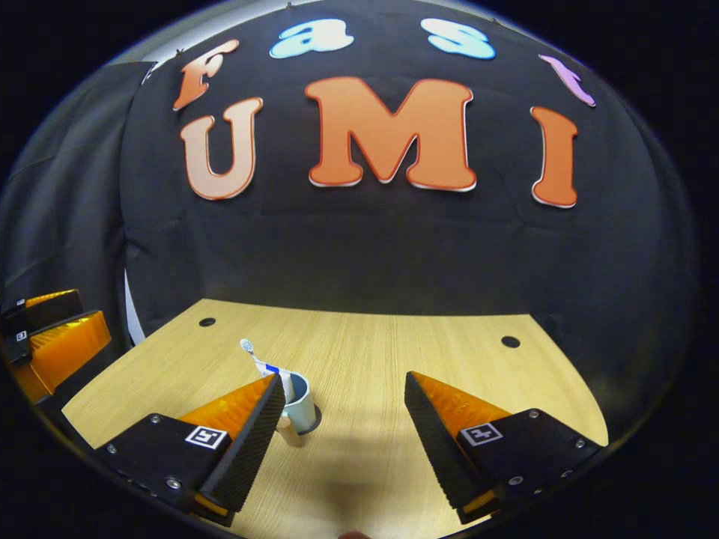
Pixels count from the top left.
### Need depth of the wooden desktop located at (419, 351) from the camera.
Roughly 523 millimetres.

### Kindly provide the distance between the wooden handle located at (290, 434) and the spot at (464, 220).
Roughly 531 millimetres.

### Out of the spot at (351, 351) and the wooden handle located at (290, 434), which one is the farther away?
The spot at (351, 351).

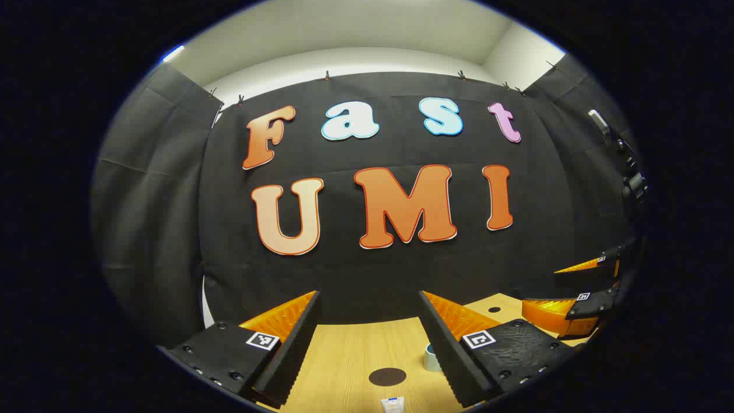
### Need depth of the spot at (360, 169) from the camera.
Roughly 742 millimetres.

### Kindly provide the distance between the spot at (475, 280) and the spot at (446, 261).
Roughly 214 millimetres.

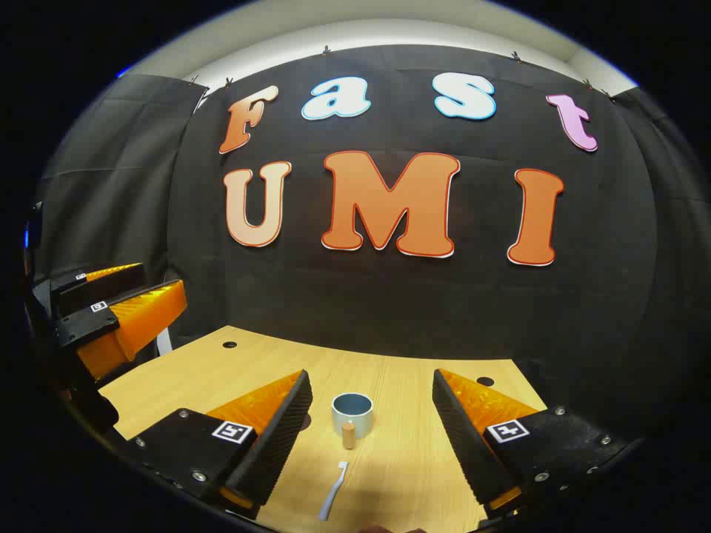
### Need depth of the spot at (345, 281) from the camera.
Roughly 656 millimetres.

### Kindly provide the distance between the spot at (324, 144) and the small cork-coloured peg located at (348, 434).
Roughly 760 millimetres.

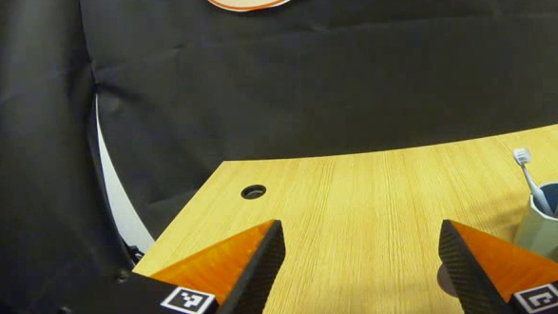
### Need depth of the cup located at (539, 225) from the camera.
Roughly 255 millimetres.

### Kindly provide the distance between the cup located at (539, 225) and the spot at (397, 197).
Roughly 290 millimetres.

